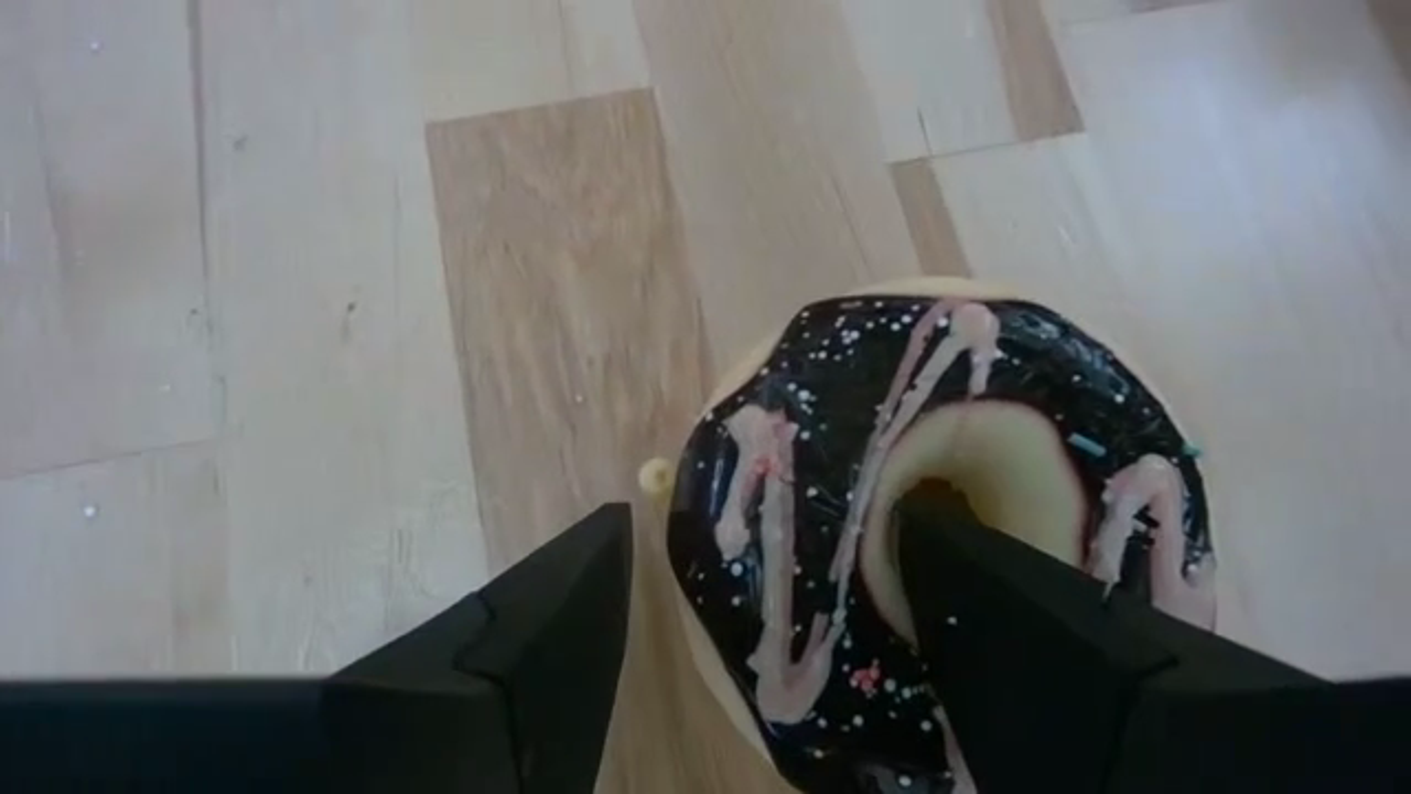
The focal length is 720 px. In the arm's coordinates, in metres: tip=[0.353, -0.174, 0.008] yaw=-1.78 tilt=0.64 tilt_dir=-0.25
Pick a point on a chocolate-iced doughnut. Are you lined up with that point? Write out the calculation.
Chocolate-iced doughnut: pixel (816, 510)
Where the gripper would land if lowered vertically: (776, 528)
Offset right in the picture ≈ 0.004 m
Offset up in the picture ≈ 0.001 m
Picture right, in the arm's axes = (cos(yaw), sin(yaw)) = (cos(-1.78), sin(-1.78)) = (-0.208, -0.978)
Picture up, in the arm's axes = (-sin(yaw), cos(yaw)) = (0.978, -0.208)
Move = offset right × picture right + offset up × picture up = 0.004 × (-0.208, -0.978) + 0.001 × (0.978, -0.208) = (0.000, -0.004) m
Target = tip + move = (0.353, -0.174) + (0.000, -0.004) = (0.353, -0.178) m
Distance to move = √(0.000² + (-0.004)²) = 0.004 m
Lined up (within 0.02 m)? 0.004 < 0.02, so yes
